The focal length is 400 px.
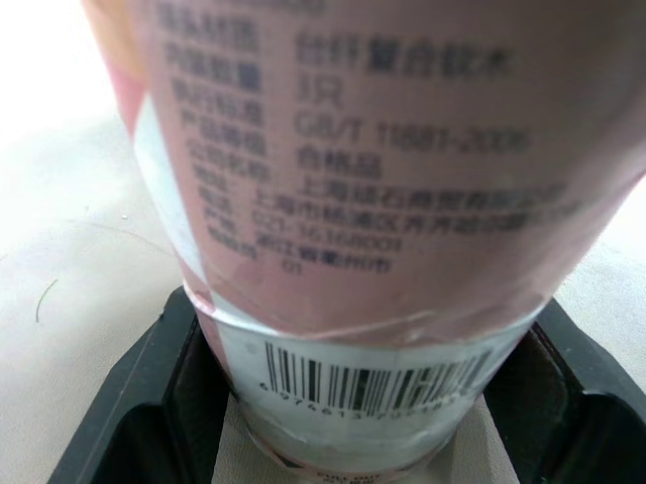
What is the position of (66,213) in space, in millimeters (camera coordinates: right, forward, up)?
(-81, 124, 8)

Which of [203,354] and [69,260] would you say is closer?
[203,354]

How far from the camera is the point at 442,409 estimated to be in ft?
0.201

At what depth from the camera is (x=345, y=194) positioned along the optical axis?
0.139 feet

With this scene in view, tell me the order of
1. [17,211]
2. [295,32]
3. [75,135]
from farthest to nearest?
[75,135] → [17,211] → [295,32]

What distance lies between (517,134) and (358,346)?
30 millimetres

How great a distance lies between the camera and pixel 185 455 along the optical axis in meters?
0.061

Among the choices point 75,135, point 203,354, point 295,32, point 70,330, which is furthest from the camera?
point 75,135

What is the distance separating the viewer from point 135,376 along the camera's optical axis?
0.193ft

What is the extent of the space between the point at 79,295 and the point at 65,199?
42 millimetres

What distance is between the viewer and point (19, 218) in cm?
12.2

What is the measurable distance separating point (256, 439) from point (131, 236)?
0.073 meters

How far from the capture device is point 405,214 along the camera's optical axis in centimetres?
4.3

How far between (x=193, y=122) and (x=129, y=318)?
0.072 metres

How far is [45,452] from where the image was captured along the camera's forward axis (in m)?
0.078

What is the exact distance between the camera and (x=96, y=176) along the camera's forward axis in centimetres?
13.8

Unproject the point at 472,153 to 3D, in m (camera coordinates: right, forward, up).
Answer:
(0.015, 0.039, 0.009)

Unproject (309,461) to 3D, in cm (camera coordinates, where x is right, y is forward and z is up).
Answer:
(-0.3, 6.8, -3.8)

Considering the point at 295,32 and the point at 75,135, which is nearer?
the point at 295,32

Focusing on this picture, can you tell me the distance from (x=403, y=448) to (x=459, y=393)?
1.4 centimetres

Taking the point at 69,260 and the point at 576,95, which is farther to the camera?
the point at 69,260

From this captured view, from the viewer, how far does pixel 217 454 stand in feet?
0.237
